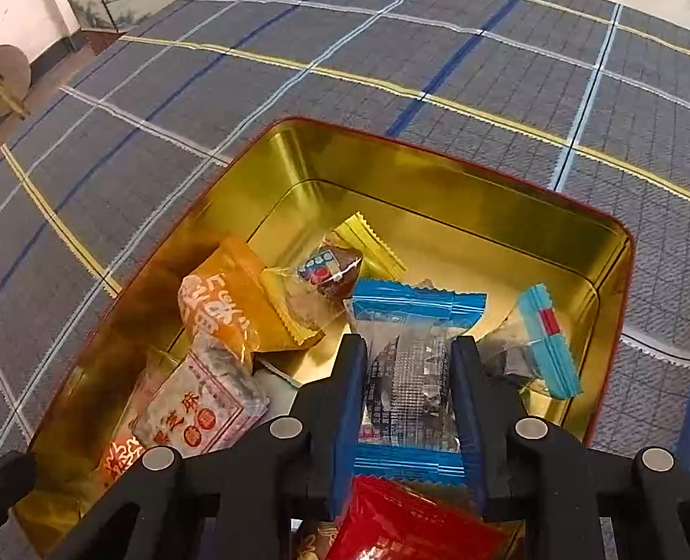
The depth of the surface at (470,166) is 16 centimetres.
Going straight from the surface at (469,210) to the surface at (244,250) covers 11 centimetres.
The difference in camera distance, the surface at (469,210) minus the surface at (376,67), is -11 centimetres.
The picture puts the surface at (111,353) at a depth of 16 centimetres.
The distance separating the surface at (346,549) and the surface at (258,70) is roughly 34 centimetres.
